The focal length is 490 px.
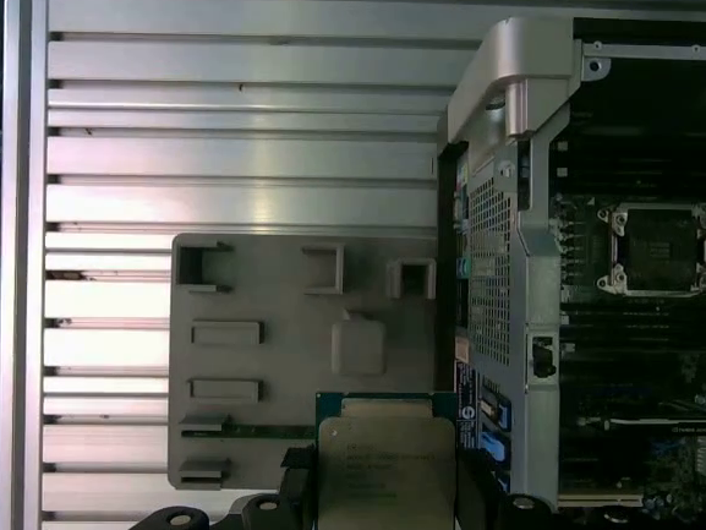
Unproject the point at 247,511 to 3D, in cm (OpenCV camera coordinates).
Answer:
(-2.3, 5.3, 10.1)

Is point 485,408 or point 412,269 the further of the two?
point 412,269

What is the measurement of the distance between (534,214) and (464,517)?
0.165 meters

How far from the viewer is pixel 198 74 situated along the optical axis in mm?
409

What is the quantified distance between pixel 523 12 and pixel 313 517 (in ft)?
1.399

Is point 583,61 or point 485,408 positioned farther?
point 485,408

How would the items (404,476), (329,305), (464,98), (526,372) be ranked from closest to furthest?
(404,476)
(526,372)
(464,98)
(329,305)

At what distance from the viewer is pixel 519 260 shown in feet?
0.802

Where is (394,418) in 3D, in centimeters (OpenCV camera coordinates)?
(1.3, 4.7, 14.6)

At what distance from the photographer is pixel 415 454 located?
0.144 m

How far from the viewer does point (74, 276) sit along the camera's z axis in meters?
0.404

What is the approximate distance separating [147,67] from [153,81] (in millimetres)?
12

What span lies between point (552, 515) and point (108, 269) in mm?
390

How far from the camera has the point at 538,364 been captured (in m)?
0.233

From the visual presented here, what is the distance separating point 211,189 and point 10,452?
270 mm

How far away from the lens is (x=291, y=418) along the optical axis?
39.0cm

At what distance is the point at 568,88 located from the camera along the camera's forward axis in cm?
24.1

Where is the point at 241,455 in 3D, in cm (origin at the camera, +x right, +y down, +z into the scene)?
(-9.0, 15.5, 38.7)

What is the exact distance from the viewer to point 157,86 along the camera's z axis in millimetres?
408

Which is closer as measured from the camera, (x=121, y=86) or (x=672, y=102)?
(x=672, y=102)

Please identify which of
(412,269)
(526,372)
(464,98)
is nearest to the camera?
(526,372)

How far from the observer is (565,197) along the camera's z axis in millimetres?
387

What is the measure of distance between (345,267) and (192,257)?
0.121 m
